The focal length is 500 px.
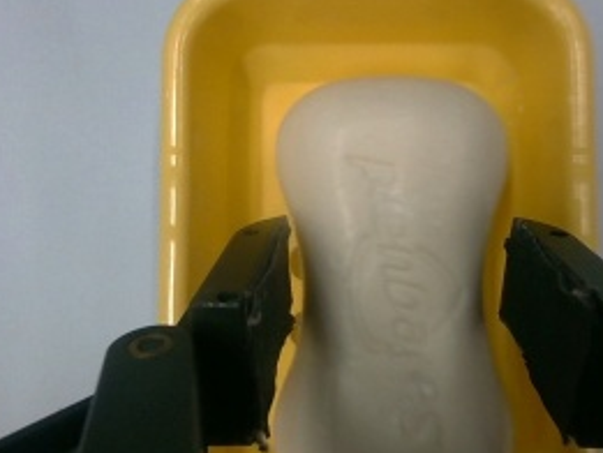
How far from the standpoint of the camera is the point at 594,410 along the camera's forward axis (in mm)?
68

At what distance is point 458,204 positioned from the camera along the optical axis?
0.263 ft

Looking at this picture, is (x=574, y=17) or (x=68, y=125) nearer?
(x=574, y=17)

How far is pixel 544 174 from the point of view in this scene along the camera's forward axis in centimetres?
10.9

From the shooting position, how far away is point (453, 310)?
8.0cm

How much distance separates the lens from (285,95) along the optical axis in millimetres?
131

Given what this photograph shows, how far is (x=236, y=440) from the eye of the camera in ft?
0.244

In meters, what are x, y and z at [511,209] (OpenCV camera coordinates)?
(0.047, -0.004, 0.108)

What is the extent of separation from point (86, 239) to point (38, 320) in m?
0.027

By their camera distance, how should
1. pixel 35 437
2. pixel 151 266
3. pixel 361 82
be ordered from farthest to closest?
pixel 151 266 > pixel 361 82 > pixel 35 437

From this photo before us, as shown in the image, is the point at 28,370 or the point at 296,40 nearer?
the point at 296,40

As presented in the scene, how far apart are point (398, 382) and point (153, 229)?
0.091 m

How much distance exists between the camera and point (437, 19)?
0.374 feet

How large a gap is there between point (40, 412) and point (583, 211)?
5.92 inches

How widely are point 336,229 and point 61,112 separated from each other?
4.21 inches

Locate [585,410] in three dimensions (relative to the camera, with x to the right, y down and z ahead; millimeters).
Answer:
(41, 27, 68)

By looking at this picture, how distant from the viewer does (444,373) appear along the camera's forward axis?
0.259 ft

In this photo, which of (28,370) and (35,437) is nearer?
(35,437)

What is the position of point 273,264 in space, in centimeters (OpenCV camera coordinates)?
(-0.4, 0.6, 8.3)

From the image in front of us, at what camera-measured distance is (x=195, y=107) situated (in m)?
0.117

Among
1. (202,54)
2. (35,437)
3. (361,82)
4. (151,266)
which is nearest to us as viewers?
(35,437)

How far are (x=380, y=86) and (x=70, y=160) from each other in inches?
4.05
